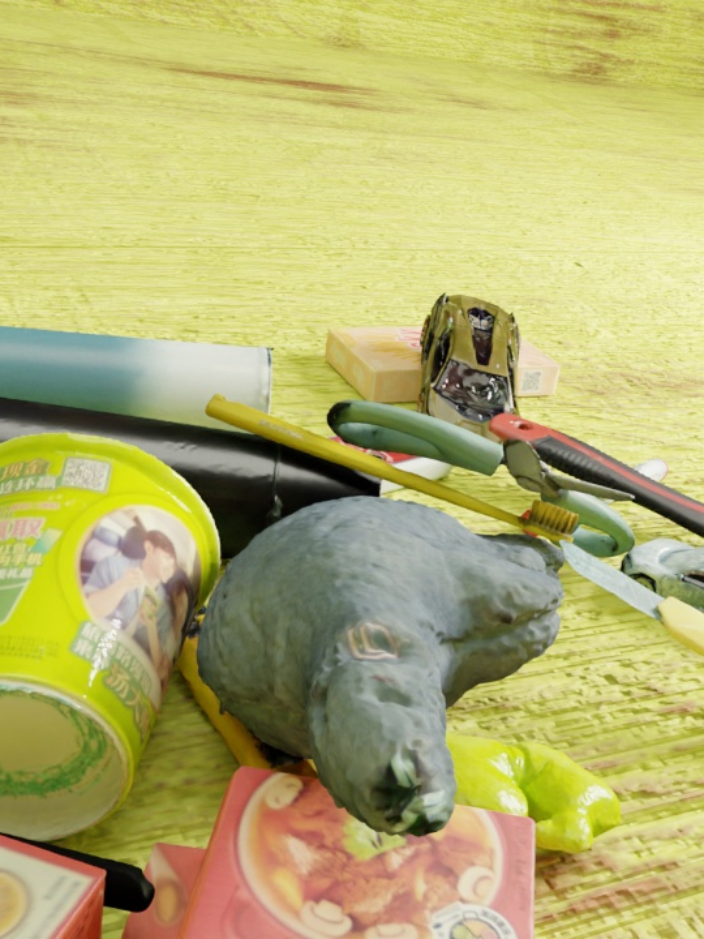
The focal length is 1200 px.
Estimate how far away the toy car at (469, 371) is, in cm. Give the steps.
Edge pixels: (470, 296), (470, 430)
True size ≈ 9.1 cm
Apparent size = 430 - 296 = 134 px
Distance = focal length × true size / apparent size = 1200 × 9.1 / 134 = 81.5 cm
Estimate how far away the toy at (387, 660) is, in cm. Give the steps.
Edge pixels: (528, 536), (361, 822)
True size ≈ 13.0 cm
Apparent size = √((528 - 361)² + (822 - 536)²) = 331 px
Distance = focal length × true size / apparent size = 1200 × 13.0 / 331 = 47.1 cm
